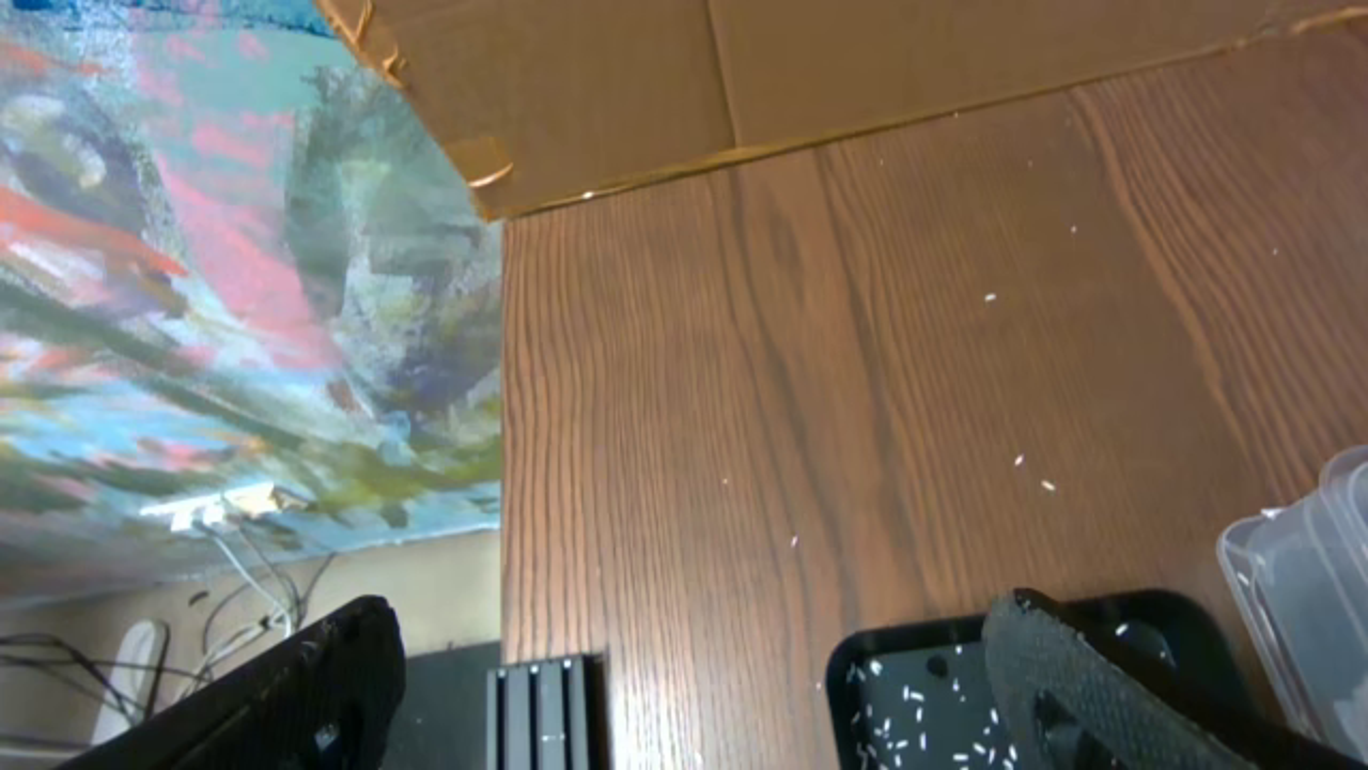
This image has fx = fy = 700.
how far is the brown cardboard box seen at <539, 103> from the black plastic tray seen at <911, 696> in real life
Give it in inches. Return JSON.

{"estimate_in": 17.5}

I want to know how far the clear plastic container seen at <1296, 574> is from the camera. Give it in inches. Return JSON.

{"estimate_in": 13.9}

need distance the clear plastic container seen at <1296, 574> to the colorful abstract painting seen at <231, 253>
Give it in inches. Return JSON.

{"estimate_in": 30.8}

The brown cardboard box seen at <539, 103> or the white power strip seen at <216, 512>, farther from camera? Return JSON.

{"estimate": "white power strip"}

